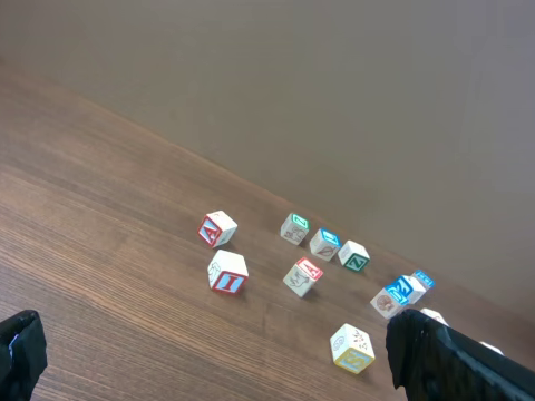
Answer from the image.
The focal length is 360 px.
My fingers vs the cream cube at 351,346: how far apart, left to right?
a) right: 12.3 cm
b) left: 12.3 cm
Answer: a) right: 12.3 cm
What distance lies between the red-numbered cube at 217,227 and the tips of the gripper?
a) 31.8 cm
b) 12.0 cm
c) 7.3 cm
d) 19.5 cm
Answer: a) 31.8 cm
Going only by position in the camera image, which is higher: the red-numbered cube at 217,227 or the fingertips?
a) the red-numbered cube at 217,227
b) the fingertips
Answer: a) the red-numbered cube at 217,227
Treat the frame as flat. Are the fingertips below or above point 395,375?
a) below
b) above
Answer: b) above
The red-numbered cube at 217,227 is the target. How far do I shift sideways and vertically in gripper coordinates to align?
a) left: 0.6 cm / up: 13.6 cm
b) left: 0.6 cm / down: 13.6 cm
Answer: b) left: 0.6 cm / down: 13.6 cm
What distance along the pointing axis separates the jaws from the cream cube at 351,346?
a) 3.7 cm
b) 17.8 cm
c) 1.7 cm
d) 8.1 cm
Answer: b) 17.8 cm
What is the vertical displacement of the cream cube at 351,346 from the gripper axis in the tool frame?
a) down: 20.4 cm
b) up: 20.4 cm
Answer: a) down: 20.4 cm
